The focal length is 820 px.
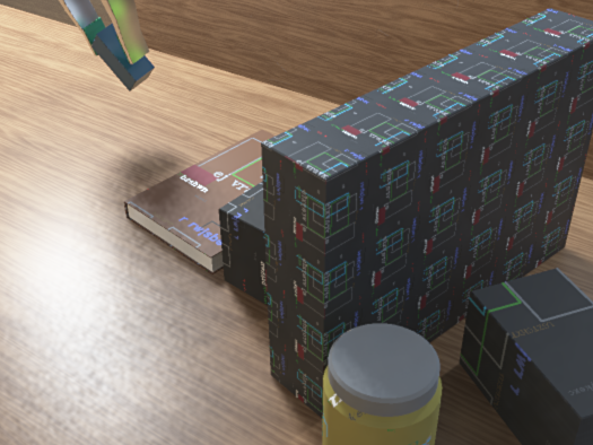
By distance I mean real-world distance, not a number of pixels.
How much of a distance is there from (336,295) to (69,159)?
0.449 meters

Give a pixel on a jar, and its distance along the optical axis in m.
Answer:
(380,413), 0.462 m

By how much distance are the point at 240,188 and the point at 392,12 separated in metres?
0.518

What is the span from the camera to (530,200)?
639 millimetres

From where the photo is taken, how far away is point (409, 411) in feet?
1.521

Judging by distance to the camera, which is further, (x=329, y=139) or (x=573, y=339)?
(x=573, y=339)

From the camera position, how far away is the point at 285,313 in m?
0.550

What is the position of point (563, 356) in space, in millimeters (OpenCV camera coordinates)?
(166, 84, 523)

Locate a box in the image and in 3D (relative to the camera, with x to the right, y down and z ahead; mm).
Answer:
[565, 378], at (163, 95, 508)

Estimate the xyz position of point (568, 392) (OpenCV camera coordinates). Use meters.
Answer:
(0.162, 0.101, 0.499)

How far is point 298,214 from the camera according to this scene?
0.488m

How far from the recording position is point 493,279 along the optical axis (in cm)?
65.7

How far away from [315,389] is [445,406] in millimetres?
95

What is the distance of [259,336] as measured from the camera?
25.19 inches

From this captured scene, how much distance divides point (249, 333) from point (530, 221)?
0.779ft

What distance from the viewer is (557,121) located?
61.1 centimetres

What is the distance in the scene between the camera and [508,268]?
2.191 feet
